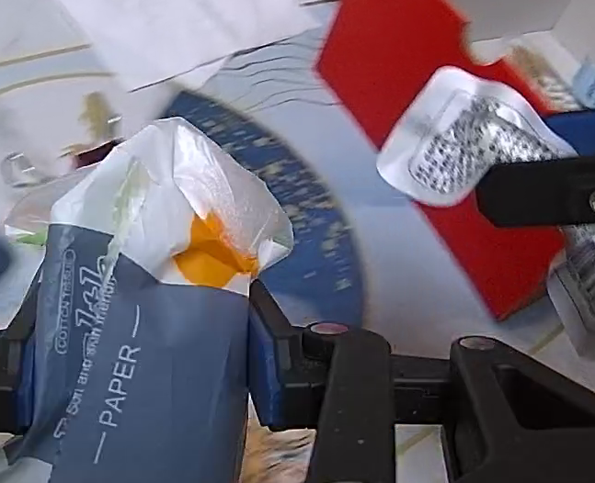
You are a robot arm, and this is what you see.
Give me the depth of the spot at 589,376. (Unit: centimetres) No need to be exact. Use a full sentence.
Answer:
Relative to the camera, the spot at 589,376 sits at a depth of 37 cm.
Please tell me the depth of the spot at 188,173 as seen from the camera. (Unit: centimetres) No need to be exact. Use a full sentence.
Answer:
The camera sees the spot at 188,173 at a depth of 14 cm.
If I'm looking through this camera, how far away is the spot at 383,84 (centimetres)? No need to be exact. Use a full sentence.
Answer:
Seen from the camera, the spot at 383,84 lies at a depth of 40 cm.
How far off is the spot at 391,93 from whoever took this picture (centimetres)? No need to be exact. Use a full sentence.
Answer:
Seen from the camera, the spot at 391,93 lies at a depth of 40 cm.
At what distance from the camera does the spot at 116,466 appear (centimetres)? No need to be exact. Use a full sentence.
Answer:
The range from the camera to the spot at 116,466 is 11 cm.
